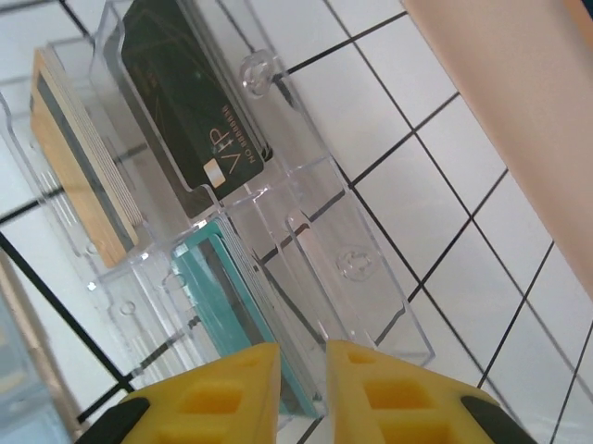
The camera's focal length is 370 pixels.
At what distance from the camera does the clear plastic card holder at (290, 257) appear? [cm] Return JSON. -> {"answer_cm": 24.7}
